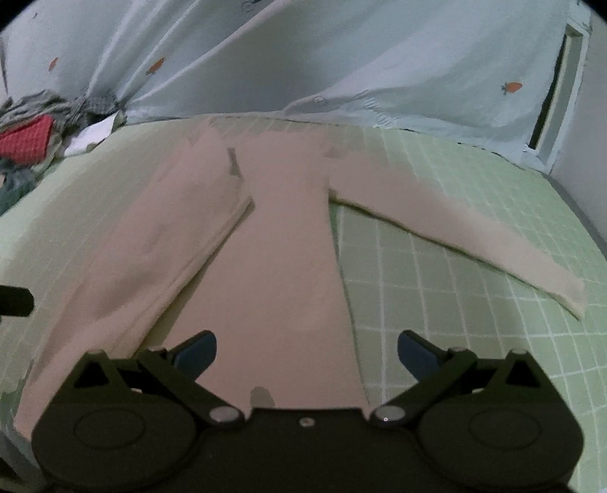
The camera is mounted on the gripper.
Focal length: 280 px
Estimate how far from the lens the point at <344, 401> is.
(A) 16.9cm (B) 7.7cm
A
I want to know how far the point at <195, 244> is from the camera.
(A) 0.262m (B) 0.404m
A
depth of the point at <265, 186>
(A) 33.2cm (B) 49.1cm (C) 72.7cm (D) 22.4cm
A
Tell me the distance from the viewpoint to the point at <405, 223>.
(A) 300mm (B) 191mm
A
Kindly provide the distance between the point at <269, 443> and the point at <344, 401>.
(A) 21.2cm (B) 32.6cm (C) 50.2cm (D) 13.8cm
D
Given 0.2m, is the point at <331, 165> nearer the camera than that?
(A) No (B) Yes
A
